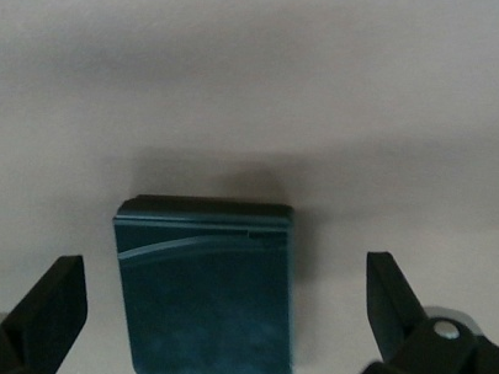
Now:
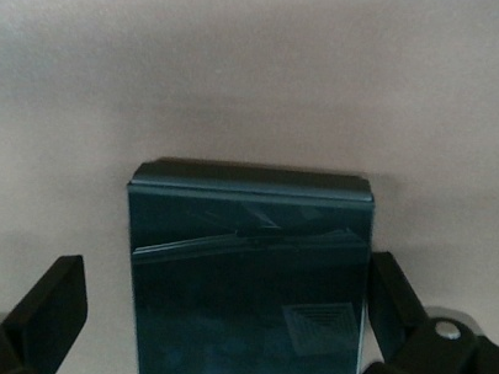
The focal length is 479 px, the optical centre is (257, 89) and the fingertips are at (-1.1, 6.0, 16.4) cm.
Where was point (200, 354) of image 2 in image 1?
[176, 340]
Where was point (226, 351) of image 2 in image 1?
[195, 338]
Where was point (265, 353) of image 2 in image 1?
[224, 341]
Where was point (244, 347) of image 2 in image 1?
[209, 336]
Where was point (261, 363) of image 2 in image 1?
[222, 349]
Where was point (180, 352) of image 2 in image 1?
[161, 339]
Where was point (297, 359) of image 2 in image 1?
[248, 347]
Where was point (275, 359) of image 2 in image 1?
[232, 346]
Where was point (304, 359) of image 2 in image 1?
[254, 347]
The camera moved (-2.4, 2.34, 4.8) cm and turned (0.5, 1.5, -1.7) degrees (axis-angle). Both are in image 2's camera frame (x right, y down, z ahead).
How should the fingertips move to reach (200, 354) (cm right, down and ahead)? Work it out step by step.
Same point in image 1: (176, 340)
Lens distortion: small
With the camera's turn undone = (176, 340) rotated by (-0.5, -1.5, 1.7) degrees = (155, 344)
Parallax in x = 155 - 200 = -45 px
Pixels from centre = 155 - 257 = -102 px
Depth = (focal length · move right - pixels from centre · move ahead) / parallax = (479 · (-2.4) - (-102) · 4.8) / (-45) = (-1149.6 - (-489.6)) / (-45) = -660 / (-45) = 14.7 cm
Right of the camera ≈ -1.8 cm
Down from the camera ≈ 8.3 cm
Offset = (right, down, depth) - fingertips = (-1.8, 8.3, 14.7) - (-1.1, 6.0, 16.4) = (-0.7, 2.3, -1.7) cm
Between the fingers? no
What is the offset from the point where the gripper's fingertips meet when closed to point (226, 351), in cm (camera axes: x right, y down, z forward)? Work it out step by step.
Same point in image 1: (195, 338)
Lens distortion: small
With the camera's turn undone = (195, 338) rotated by (-0.5, -1.5, 1.7) degrees = (174, 342)
Parallax in x = 174 - 226 = -52 px
Pixels from centre = 174 - 257 = -83 px
Depth = (focal length · move right - pixels from centre · move ahead) / parallax = (479 · (-2.4) - (-83) · 4.8) / (-52) = (-1149.6 - (-398.4)) / (-52) = -751.2 / (-52) = 14.4 cm
Right of the camera = (x - centre x) · depth / focal length = (226 - 257) · 14.4 / 479 = -0.9 cm
Down from the camera = (y - centre y) · depth / focal length = (351 - 89) · 14.4 / 479 = 7.9 cm
Offset = (right, down, depth) - fingertips = (-0.9, 7.9, 14.4) - (-1.1, 6.0, 16.4) = (0.2, 1.9, -2.0) cm
Between the fingers? no
